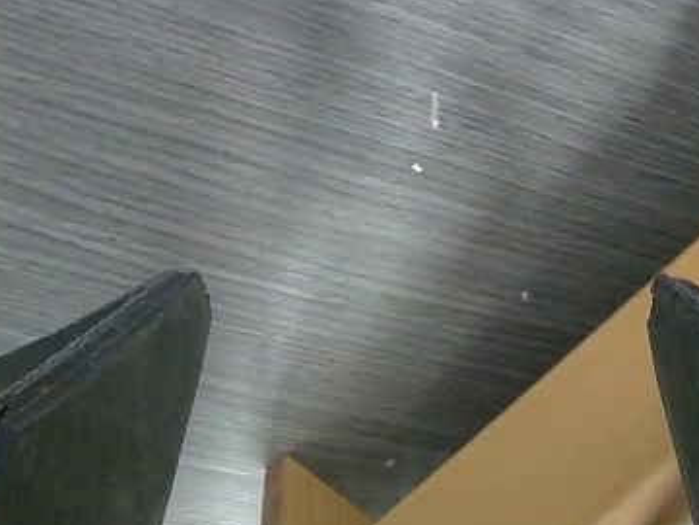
nearer the camera? pixel (65, 420) or pixel (694, 154)
pixel (65, 420)
Which is the more distant of pixel (30, 382) and pixel (698, 315)?
pixel (698, 315)
I want to know how far pixel (597, 240) is from the camera.
approx. 23.6 cm
How far from the camera would you say pixel (571, 341) is?
approx. 24.9 cm
Please give distance of pixel (4, 399) from pixel (65, 420).
approx. 1.0 cm
Need depth of pixel (4, 399) from the camera.
approx. 9.1 cm
